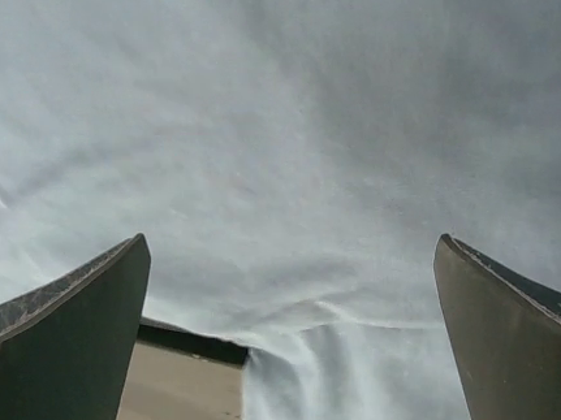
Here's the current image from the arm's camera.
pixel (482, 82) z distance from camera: 16 cm
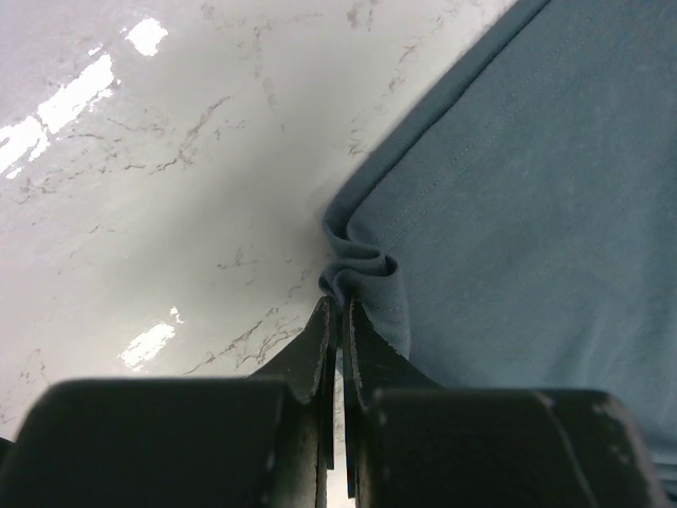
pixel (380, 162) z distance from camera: 14 cm
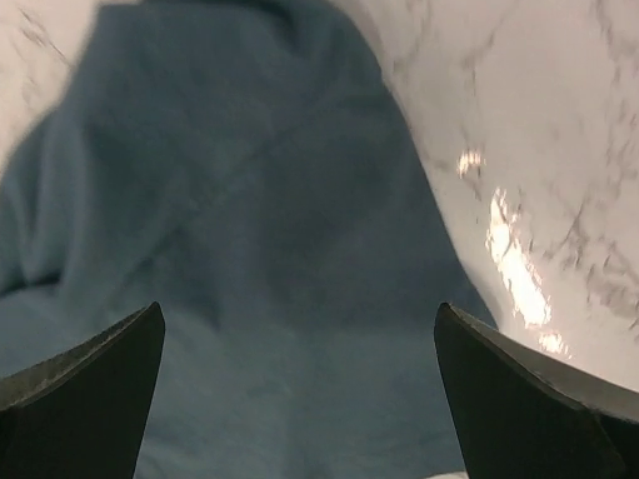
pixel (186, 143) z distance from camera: 22 cm
